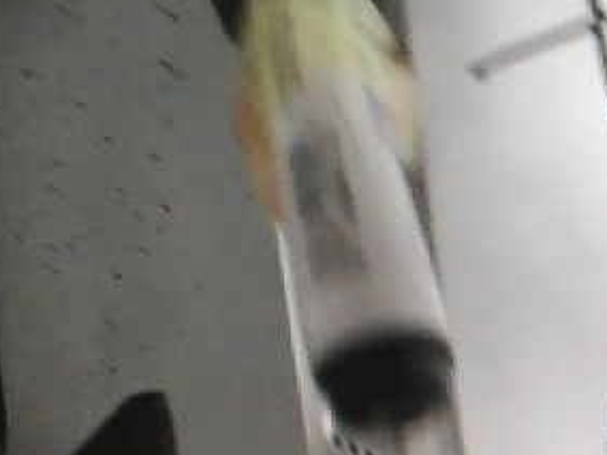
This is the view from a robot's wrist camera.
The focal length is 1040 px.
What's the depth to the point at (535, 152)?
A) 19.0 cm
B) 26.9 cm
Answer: B) 26.9 cm
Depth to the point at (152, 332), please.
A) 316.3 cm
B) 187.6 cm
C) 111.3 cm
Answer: C) 111.3 cm
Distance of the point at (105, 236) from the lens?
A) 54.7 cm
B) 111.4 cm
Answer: B) 111.4 cm
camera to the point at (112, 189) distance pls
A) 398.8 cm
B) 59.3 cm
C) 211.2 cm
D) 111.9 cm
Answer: D) 111.9 cm
